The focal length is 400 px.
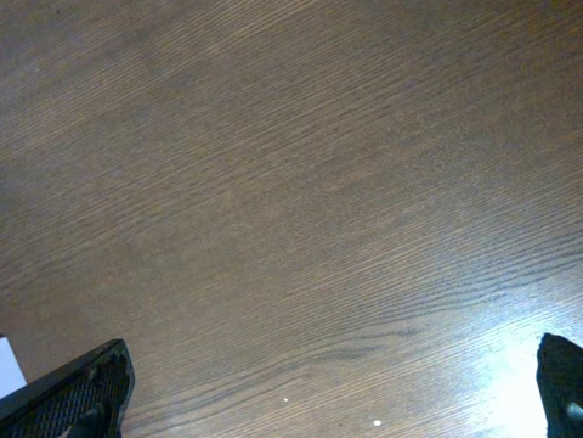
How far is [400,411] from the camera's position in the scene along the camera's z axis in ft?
1.054

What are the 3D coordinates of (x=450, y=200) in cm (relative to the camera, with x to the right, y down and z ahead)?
(12.6, -1.5, 30.4)

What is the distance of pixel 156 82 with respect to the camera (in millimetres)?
331

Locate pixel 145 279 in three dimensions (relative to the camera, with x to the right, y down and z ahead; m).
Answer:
(-0.123, 0.051, 0.344)

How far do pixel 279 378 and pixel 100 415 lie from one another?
0.893 ft

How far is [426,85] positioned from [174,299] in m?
0.271

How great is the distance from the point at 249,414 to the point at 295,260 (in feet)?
0.456

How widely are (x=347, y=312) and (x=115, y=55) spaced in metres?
0.285

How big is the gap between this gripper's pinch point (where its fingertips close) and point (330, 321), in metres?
0.236

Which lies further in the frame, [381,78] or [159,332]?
[159,332]

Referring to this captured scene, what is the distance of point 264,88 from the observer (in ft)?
1.047

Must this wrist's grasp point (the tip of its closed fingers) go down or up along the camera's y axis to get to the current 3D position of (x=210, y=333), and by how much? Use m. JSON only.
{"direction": "down", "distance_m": 0.063}

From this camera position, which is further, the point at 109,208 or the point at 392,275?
the point at 109,208

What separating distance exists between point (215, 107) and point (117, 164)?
0.097 metres

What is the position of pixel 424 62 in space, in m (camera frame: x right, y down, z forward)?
(0.104, -0.122, 0.300)

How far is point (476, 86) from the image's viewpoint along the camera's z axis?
0.969ft

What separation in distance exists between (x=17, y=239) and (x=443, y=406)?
1.282 ft

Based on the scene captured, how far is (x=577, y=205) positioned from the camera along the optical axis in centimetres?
29.0

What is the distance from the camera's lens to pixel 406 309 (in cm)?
31.5

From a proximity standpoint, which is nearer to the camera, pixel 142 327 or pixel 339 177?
pixel 339 177

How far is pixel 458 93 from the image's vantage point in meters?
0.298

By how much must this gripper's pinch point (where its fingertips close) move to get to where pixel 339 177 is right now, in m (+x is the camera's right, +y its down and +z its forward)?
(0.032, -0.068, 0.221)

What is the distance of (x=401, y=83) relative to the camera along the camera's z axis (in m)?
0.303

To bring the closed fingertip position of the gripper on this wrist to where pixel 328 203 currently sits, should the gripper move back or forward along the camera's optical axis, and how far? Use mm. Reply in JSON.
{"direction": "forward", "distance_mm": 223}

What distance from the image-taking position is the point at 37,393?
0.231 ft
